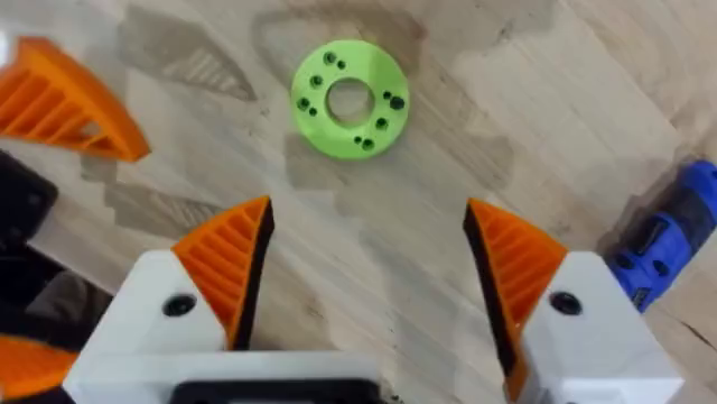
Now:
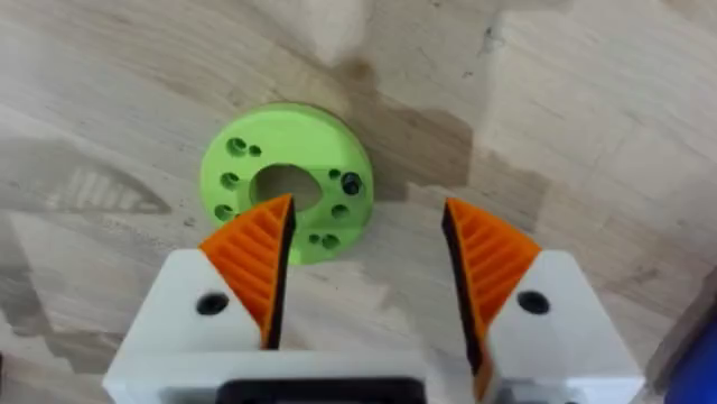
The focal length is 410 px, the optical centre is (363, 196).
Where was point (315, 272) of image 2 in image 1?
[343, 173]
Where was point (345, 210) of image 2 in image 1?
[385, 124]
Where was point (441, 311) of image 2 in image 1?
[422, 228]
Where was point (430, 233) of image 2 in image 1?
[431, 163]
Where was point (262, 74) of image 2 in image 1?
[356, 19]
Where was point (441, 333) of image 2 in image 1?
[417, 247]
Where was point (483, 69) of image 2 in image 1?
[494, 54]
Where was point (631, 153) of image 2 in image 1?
[569, 135]
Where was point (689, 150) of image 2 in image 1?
[602, 143]
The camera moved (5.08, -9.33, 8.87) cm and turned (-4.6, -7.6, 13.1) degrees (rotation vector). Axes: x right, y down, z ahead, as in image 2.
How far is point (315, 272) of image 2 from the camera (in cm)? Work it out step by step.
Match in image 1: (343, 173)
Lens distortion: small
Without the rotation = (343, 173) rotated by (4.6, 7.6, -13.1) degrees = (389, 139)
Parallax in y = 139 - 272 = -133 px
Pixels from centre = 139 - 196 = -57 px
Depth = (focal length · move down - pixels from centre · move ahead) / parallax = (410 · (-9.33) - (-57) · 8.87) / (-133) = (-3825.3 - (-505.59)) / (-133) = -3319.71 / (-133) = 25.0 cm
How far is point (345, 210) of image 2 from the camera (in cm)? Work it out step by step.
Match in image 1: (385, 124)
Lens distortion: small
Without the rotation = (385, 124) rotated by (4.6, 7.6, -13.1) degrees = (419, 79)
Parallax in y = 79 - 210 = -131 px
Pixels from centre = 79 - 196 = -117 px
Depth = (focal length · move down - pixels from centre · move ahead) / parallax = (410 · (-9.33) - (-117) · 8.87) / (-131) = (-3825.3 - (-1037.79)) / (-131) = -2787.51 / (-131) = 21.3 cm
